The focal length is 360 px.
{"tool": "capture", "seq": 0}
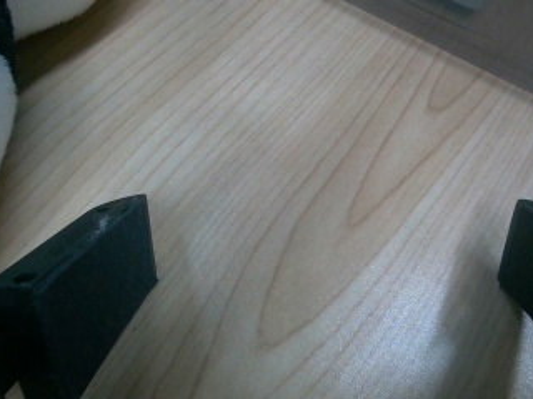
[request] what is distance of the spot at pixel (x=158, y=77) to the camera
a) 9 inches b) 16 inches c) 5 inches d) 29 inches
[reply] c) 5 inches
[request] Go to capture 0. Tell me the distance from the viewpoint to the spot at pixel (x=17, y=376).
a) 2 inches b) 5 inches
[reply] a) 2 inches
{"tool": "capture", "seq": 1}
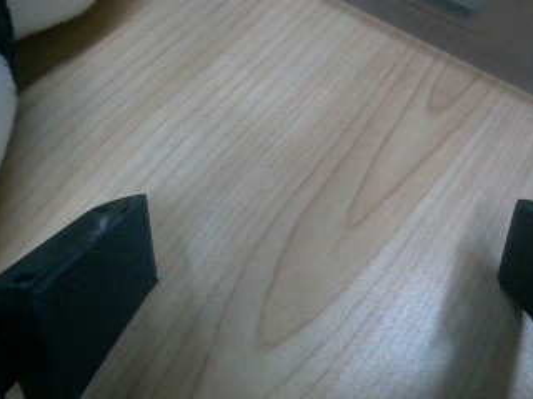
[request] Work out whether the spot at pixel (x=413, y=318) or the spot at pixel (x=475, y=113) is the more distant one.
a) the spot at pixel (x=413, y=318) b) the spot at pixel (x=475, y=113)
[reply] b) the spot at pixel (x=475, y=113)
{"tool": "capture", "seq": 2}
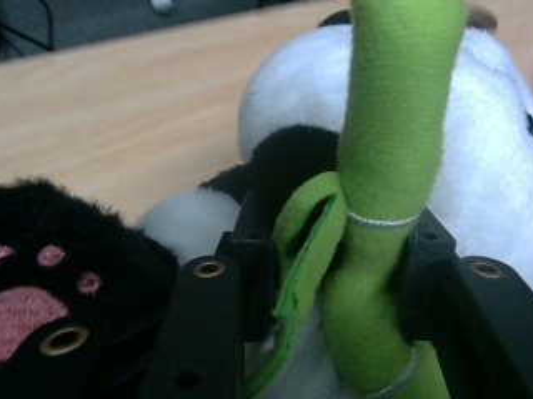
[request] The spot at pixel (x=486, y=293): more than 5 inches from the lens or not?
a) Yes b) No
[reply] b) No
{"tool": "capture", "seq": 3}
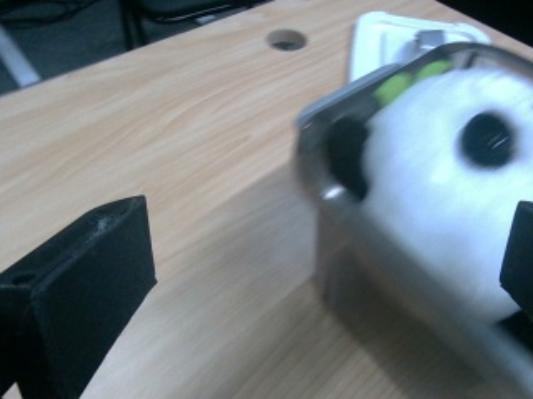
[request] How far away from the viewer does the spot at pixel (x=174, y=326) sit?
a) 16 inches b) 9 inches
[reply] b) 9 inches
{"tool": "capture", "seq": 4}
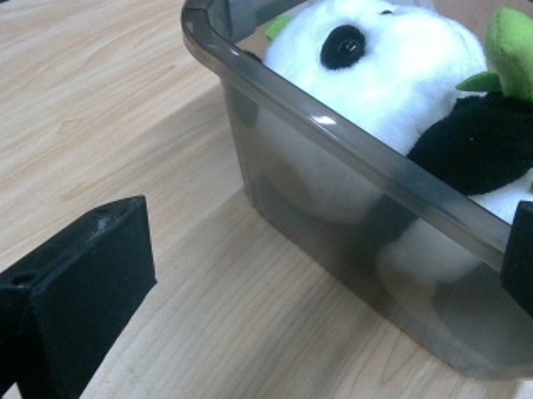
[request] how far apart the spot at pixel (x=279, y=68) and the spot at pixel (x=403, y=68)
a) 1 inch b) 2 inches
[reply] b) 2 inches
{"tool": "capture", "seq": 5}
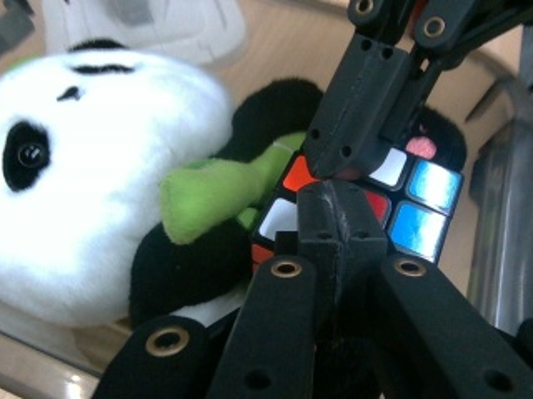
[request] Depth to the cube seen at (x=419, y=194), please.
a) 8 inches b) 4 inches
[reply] b) 4 inches
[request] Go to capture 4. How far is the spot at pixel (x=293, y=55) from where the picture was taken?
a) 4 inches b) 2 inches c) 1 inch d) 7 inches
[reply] d) 7 inches
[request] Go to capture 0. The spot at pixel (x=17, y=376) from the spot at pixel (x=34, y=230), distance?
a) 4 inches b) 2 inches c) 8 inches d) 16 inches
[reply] b) 2 inches
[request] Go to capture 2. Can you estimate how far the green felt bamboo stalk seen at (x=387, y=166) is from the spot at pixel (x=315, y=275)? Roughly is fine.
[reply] 1 inch.
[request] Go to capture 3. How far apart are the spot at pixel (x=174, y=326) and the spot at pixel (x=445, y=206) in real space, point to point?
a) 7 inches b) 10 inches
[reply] a) 7 inches
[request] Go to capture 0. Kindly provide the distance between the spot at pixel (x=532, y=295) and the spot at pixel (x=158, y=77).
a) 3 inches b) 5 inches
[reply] b) 5 inches
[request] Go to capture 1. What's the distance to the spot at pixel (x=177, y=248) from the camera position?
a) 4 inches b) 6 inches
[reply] a) 4 inches
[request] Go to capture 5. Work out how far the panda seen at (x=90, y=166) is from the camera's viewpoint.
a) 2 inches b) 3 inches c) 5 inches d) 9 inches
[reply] c) 5 inches
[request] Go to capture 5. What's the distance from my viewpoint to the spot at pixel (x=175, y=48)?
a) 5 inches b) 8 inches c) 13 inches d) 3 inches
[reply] c) 13 inches
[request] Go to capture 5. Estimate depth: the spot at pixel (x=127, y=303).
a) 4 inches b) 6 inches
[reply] b) 6 inches
